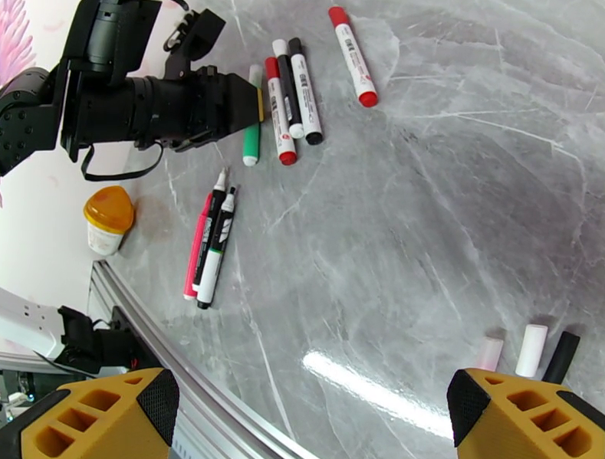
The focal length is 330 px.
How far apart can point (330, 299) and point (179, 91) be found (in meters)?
0.216

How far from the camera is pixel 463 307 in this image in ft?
0.617

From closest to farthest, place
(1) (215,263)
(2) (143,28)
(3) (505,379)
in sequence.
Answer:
1. (3) (505,379)
2. (2) (143,28)
3. (1) (215,263)

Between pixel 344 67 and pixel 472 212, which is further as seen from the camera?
pixel 344 67

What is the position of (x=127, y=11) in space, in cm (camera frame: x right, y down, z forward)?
(-11.8, -14.5, 15.1)

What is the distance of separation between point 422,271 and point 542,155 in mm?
120

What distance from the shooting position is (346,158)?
26.4cm

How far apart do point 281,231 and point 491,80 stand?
0.221 metres

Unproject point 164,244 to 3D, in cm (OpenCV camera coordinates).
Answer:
(-19.3, 2.0, 42.5)

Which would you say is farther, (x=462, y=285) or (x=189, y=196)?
(x=189, y=196)

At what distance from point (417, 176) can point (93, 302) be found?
0.721 meters

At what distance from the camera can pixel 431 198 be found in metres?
0.215

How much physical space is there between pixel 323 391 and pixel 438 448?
10.6cm

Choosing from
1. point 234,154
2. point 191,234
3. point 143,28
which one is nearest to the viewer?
point 143,28

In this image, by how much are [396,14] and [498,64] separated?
121 millimetres

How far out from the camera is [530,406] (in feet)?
0.203

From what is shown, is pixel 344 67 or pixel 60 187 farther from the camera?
pixel 60 187

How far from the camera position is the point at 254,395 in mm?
282

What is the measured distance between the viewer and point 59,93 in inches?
6.10

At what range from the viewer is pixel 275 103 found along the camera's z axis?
1.012 feet

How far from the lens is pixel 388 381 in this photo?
20.9 cm

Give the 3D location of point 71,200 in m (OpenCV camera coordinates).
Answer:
(-0.516, -0.065, 0.577)

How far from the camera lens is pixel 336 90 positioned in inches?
11.18
